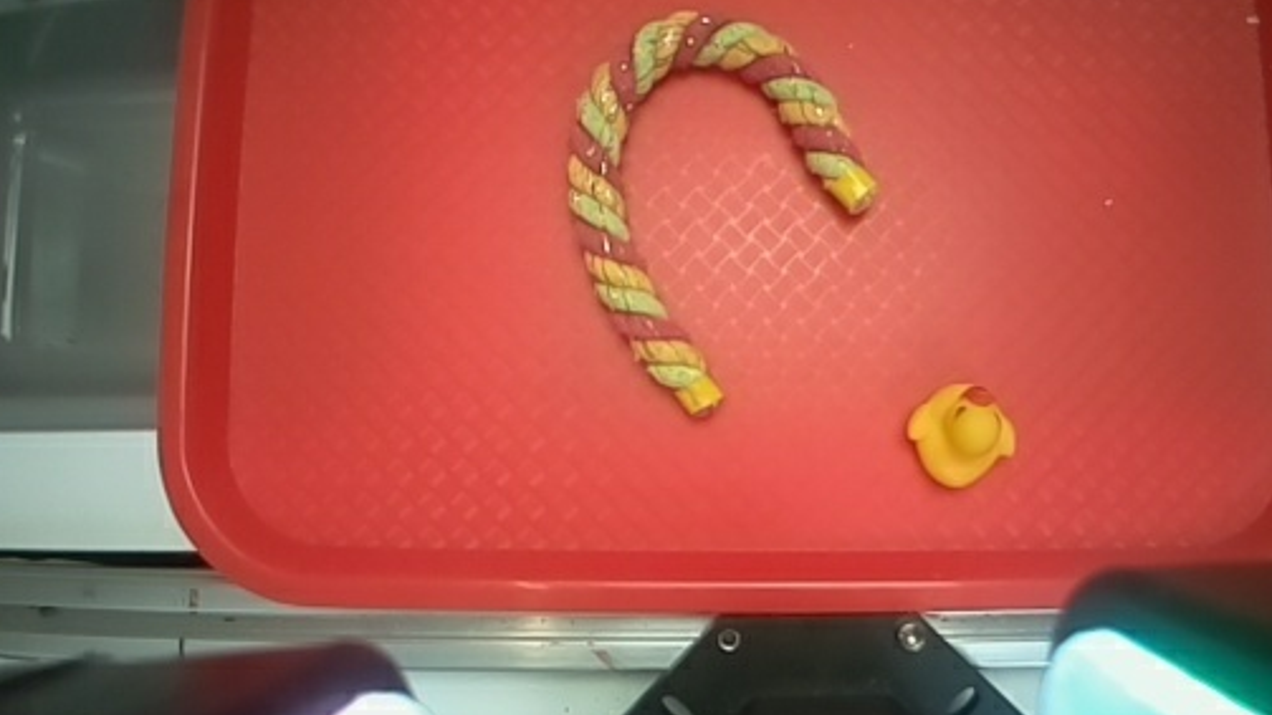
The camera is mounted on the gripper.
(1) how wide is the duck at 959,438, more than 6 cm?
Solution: No.
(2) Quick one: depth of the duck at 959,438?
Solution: 10.7 in.
